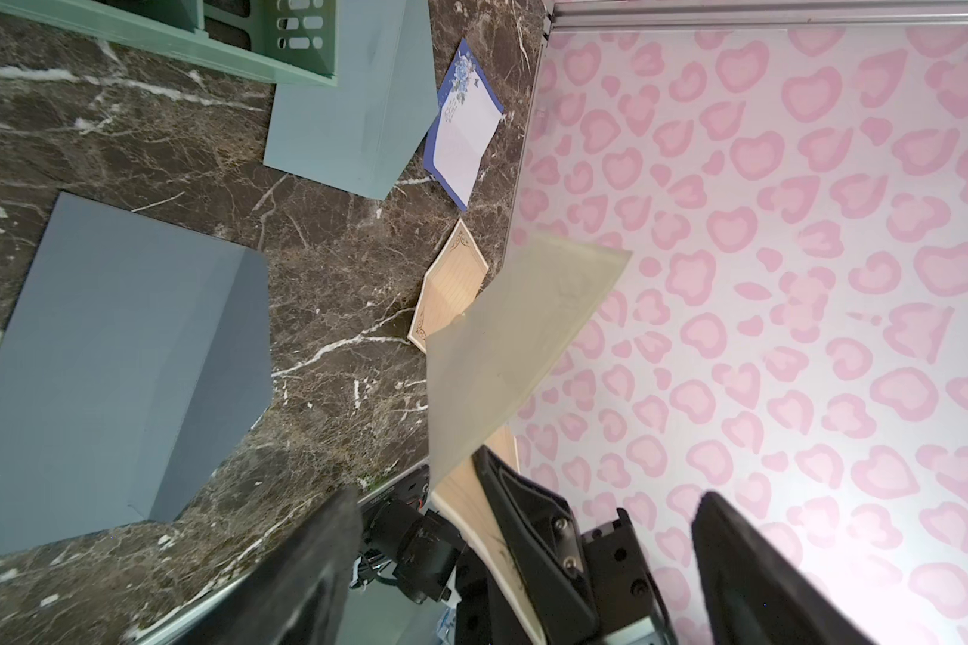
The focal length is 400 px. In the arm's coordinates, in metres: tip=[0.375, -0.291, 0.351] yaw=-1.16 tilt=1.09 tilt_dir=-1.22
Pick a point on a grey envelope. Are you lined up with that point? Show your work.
Grey envelope: pixel (128, 387)
Going straight down, the gripper lands at: (11, 242)
Offset right in the picture ≈ 0.010 m
Offset up in the picture ≈ -0.112 m
Picture right, in the arm's axes = (cos(yaw), sin(yaw)) = (cos(-1.16), sin(-1.16)) = (0.399, -0.917)
Picture up, in the arm's axes = (-sin(yaw), cos(yaw)) = (0.917, 0.399)
Move = offset right × picture right + offset up × picture up = 0.010 × (0.399, -0.917) + (-0.112) × (0.917, 0.399) = (-0.099, -0.054) m
New position = tip + move = (0.375, -0.291) + (-0.099, -0.054) = (0.276, -0.345) m
Length of the move = √((-0.099)² + (-0.054)²) = 0.113 m
Lined up (within 0.02 m)? 0.113 ≥ 0.02, so no
